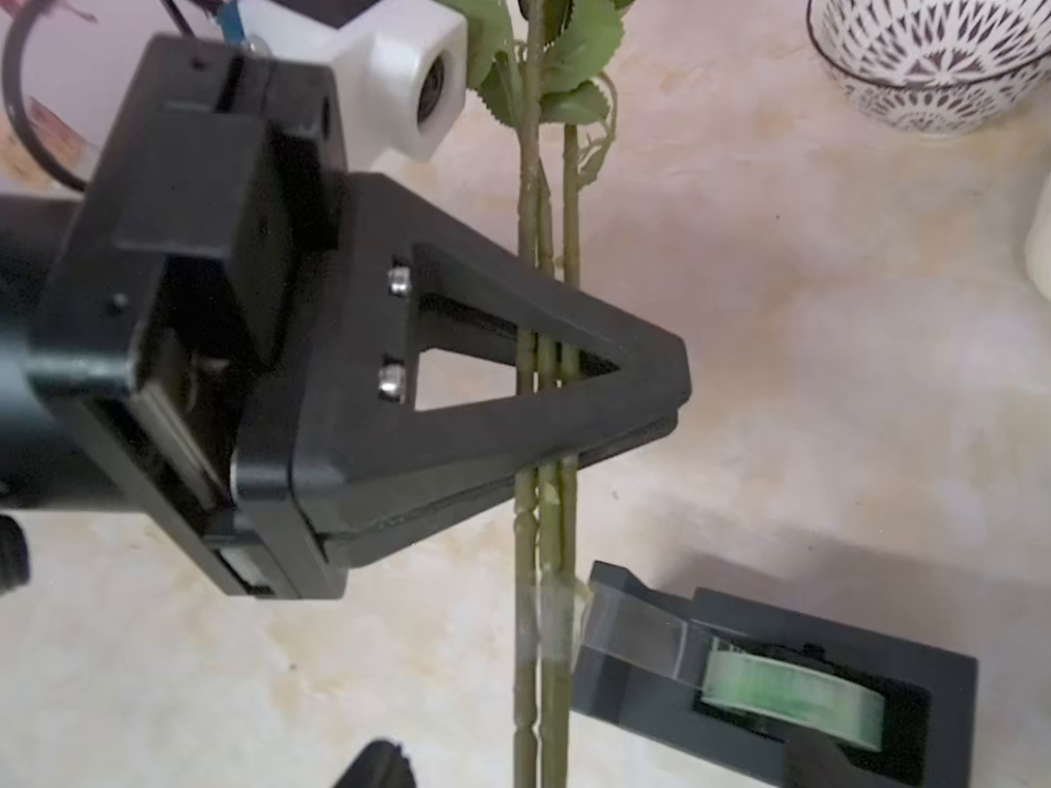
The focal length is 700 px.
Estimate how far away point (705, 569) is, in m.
0.275
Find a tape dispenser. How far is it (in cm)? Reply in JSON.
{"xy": [931, 716], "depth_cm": 17.8}
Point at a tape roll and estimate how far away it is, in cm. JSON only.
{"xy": [793, 696], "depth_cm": 18.0}
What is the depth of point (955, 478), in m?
0.259
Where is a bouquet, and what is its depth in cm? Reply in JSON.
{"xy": [577, 36], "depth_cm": 20.8}
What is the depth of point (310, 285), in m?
0.127
